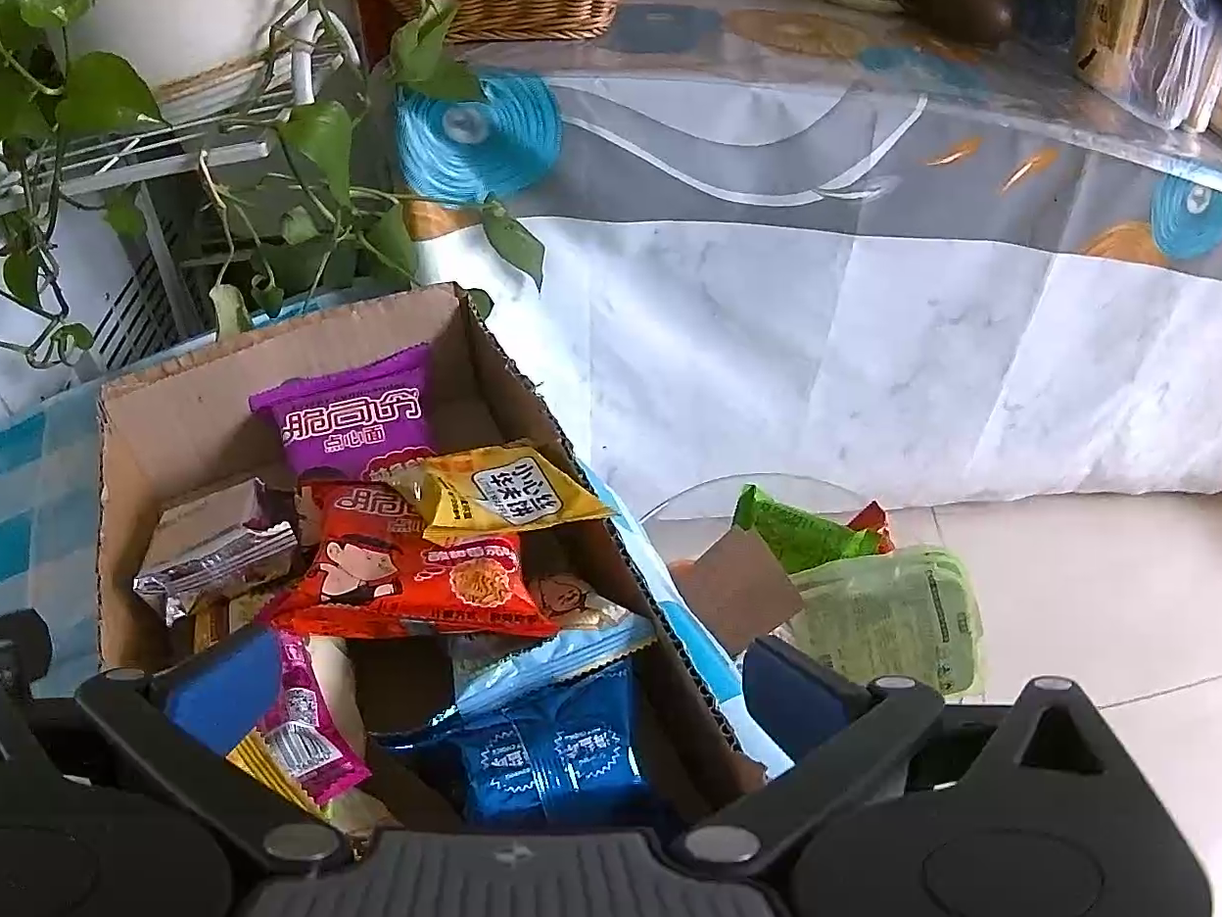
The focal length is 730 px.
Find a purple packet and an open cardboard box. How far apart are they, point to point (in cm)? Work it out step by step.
Purple packet: at (358, 425), depth ~ 33.0 cm
Open cardboard box: at (143, 410), depth ~ 32.4 cm
Difference across the image ~ 11.0 cm
Depth difference = 33.0 - 32.4 = 0.6 cm
Distance = sqrt(difference across the image**2 + depth difference**2) = sqrt(11.0**2 + 0.6**2) = 11.0 cm
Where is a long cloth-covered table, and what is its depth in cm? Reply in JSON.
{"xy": [830, 264], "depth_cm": 46.9}
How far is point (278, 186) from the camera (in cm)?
39.2
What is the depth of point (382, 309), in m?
0.348
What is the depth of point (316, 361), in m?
0.349
